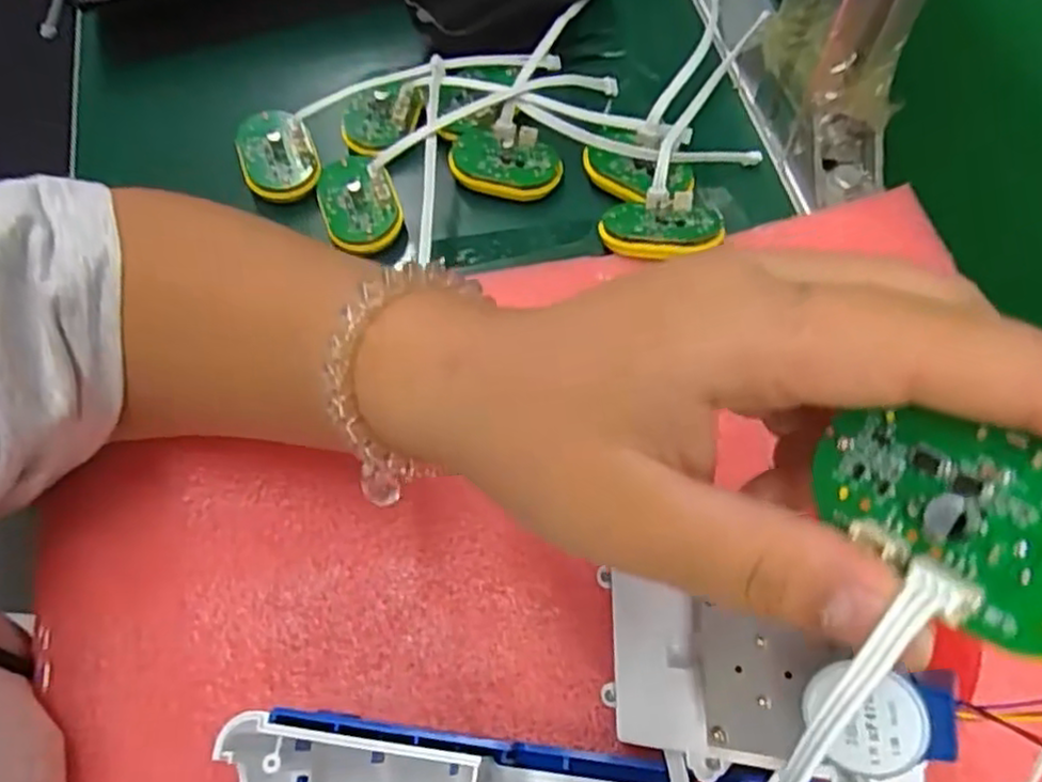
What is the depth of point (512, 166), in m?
0.346
